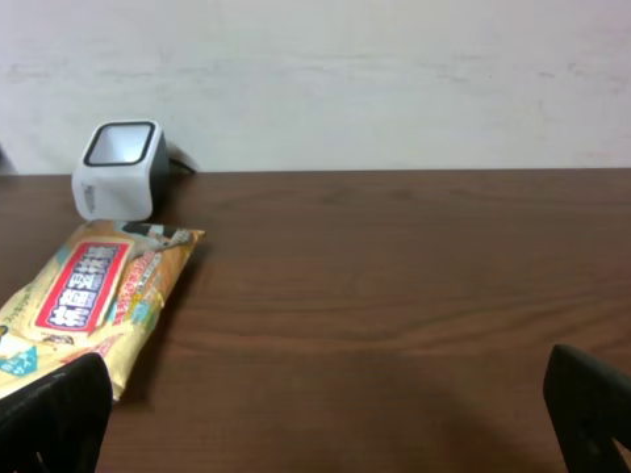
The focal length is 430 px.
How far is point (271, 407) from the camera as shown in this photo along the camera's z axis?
0.916 feet

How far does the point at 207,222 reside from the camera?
1.615 ft

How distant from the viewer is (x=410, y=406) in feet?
0.90

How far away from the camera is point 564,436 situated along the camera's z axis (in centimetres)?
8.8

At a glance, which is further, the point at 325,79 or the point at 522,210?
the point at 325,79

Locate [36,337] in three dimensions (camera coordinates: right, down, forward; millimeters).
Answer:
(-192, 69, 293)

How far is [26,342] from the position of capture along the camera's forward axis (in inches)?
11.40

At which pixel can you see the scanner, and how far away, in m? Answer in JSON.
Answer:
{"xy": [118, 167], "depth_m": 0.480}

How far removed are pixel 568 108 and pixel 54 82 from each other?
2.233ft

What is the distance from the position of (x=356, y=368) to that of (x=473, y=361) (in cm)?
8.5

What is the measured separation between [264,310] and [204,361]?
0.07 meters

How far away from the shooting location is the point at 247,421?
27.1 cm

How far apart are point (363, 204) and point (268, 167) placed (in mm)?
168

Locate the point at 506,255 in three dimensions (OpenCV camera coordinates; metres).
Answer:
(0.189, 0.019, 0.417)

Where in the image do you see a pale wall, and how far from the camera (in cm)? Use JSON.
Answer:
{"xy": [430, 79], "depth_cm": 54.5}

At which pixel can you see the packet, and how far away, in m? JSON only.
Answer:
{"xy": [75, 309], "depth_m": 0.305}

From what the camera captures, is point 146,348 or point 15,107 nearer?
point 146,348

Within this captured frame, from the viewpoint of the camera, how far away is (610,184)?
546mm

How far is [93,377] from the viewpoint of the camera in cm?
8.7

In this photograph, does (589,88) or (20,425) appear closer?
(20,425)
